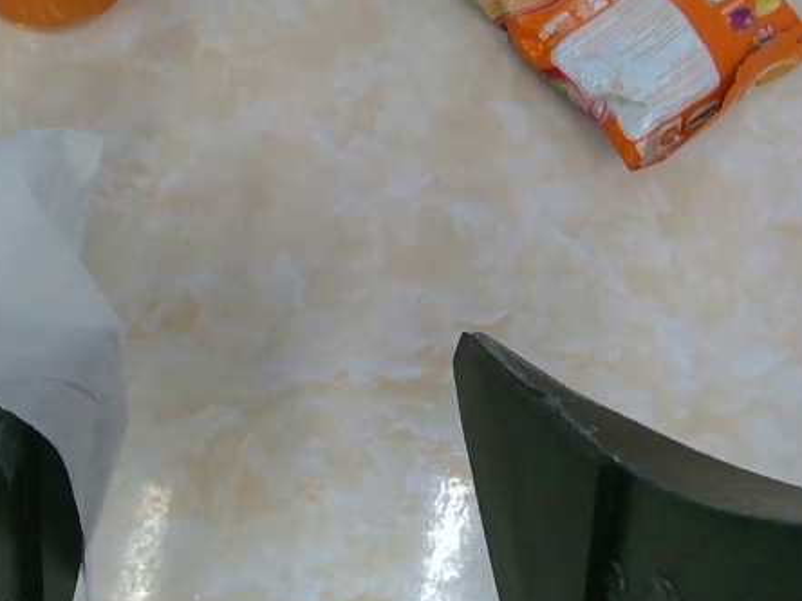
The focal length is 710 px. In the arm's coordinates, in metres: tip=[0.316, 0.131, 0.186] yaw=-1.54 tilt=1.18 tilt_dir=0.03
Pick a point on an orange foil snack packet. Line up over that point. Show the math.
Orange foil snack packet: at (636, 11)
Spot straight below the gripper: (289, 414)
Error right in the image ≈ 0.162 m
Error up in the image ≈ 0.181 m
Image right, in the arm's axes = (cos(yaw), sin(yaw)) = (cos(-1.54), sin(-1.54)) = (0.031, -1.000)
Image up, in the arm's axes = (-sin(yaw), cos(yaw)) = (1.000, 0.031)
Move = error right · image right + error up · image up = 0.162 · (0.031, -1.000) + 0.181 · (1.000, 0.031) = (0.186, -0.156) m
Goal = tip + move = (0.316, 0.131) + (0.186, -0.156) = (0.502, -0.025) m
Distance to move = √(0.186² + (-0.156)²) = 0.243 m
Lined up to begin with (within 0.02 m)? 0.243 ≥ 0.02, so no
